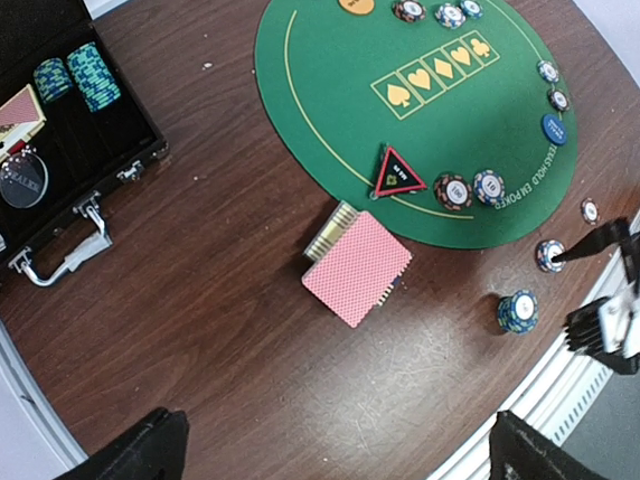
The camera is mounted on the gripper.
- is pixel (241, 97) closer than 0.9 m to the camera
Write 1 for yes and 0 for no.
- 1
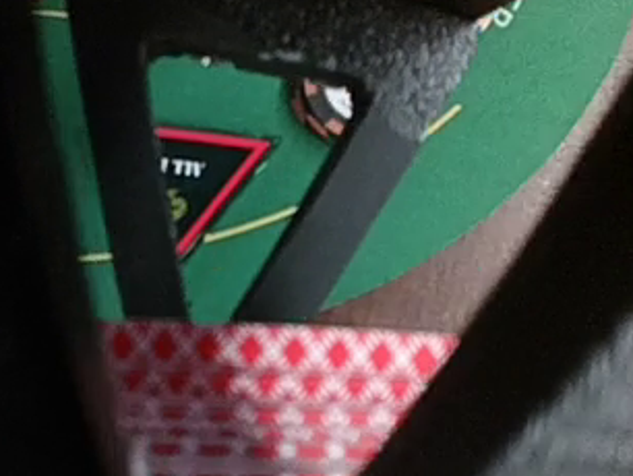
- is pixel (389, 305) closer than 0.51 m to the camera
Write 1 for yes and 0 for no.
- 1
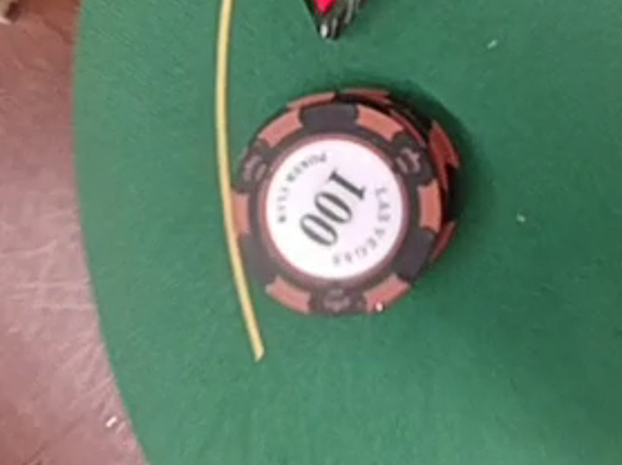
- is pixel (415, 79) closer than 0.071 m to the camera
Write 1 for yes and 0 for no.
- 0
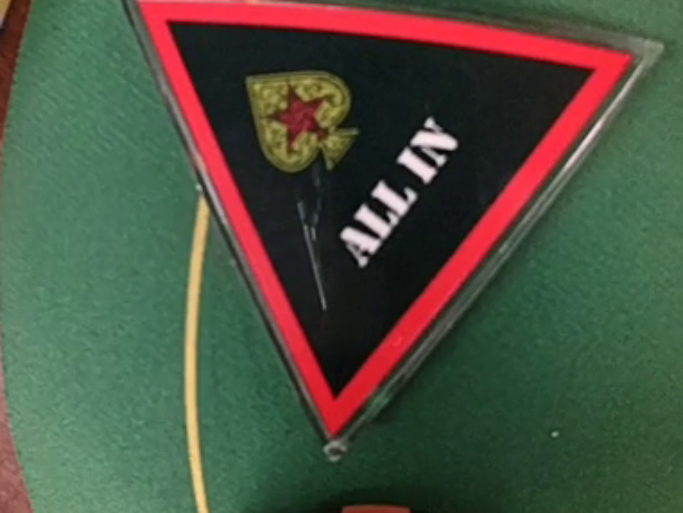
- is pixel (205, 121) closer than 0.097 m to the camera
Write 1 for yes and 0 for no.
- 1
